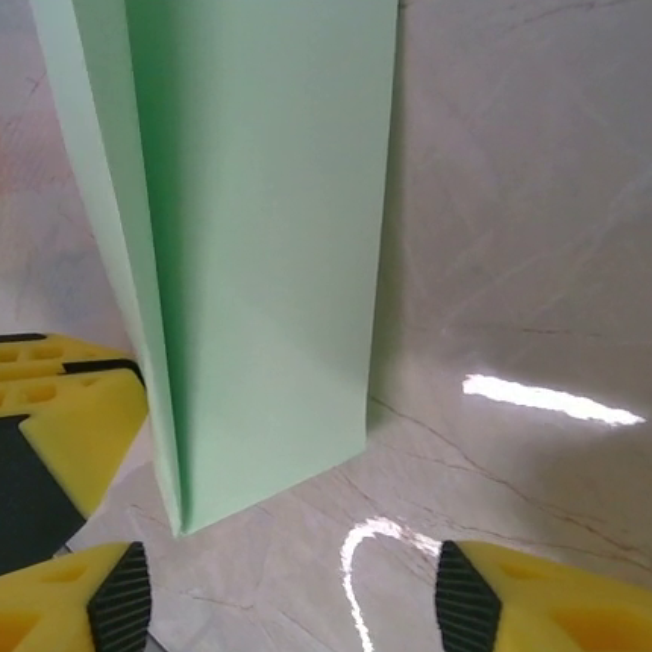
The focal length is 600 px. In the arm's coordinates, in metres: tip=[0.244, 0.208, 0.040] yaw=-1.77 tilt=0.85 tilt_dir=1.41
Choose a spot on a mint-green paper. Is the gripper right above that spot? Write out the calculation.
Mint-green paper: at (257, 79)
Spot straight below the gripper: (419, 478)
Gap right in the picture ≈ -0.030 m
Gap up in the picture ≈ 0.068 m
Picture right, in the arm's axes = (cos(yaw), sin(yaw)) = (cos(-1.77), sin(-1.77)) = (-0.198, -0.980)
Picture up, in the arm's axes = (-sin(yaw), cos(yaw)) = (0.980, -0.198)
Move = gap right * picture right + gap up * picture up = -0.030 * (-0.198, -0.980) + 0.068 * (0.980, -0.198) = (0.073, 0.016) m
Target = tip + move = (0.244, 0.208) + (0.073, 0.016) = (0.317, 0.224) m
Distance to move = sqrt(0.073^2 + 0.016^2) = 0.075 m
Lined up (within 0.02 m)? 0.075 >= 0.02, so no
